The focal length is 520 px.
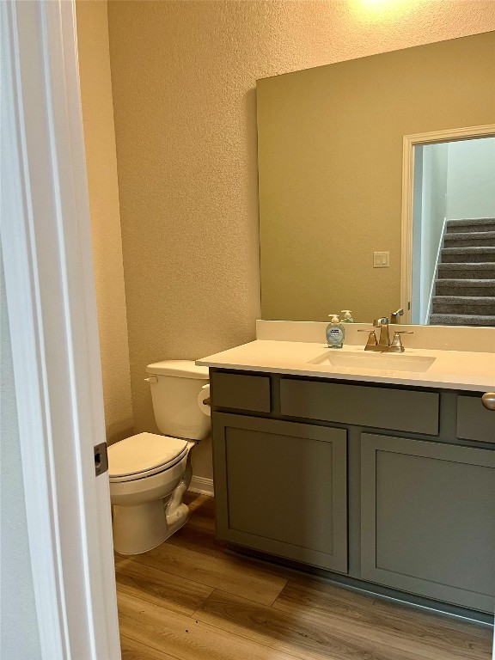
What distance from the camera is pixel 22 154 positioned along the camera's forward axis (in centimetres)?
73

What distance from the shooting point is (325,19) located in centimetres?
216

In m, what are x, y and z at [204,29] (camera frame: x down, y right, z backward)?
(-1.42, -0.21, -2.46)

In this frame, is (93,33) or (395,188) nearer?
(395,188)

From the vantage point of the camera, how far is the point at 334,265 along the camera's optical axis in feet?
7.53

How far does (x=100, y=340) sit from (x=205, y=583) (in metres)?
1.32

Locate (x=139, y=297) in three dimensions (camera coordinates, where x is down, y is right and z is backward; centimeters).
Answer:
(-18, -60, -288)

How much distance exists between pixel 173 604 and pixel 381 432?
1.01m

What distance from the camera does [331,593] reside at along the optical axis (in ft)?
6.38

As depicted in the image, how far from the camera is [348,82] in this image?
2.16 metres

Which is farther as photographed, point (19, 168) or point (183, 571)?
point (183, 571)

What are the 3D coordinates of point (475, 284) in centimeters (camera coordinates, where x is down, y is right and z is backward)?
(-18, 89, -202)

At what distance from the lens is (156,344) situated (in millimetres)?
2863

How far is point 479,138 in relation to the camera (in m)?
1.94

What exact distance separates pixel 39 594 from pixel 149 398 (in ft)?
6.97

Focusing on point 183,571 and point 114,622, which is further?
point 183,571

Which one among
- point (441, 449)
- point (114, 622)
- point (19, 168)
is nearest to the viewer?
point (19, 168)

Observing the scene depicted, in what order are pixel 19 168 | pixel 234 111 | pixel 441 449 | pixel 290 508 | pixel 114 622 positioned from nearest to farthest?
1. pixel 19 168
2. pixel 114 622
3. pixel 441 449
4. pixel 290 508
5. pixel 234 111

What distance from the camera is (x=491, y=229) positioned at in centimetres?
196

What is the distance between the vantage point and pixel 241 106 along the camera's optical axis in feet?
7.95

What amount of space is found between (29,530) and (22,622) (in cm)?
18

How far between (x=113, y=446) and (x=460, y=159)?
189cm

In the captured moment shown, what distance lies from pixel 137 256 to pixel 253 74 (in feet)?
3.62
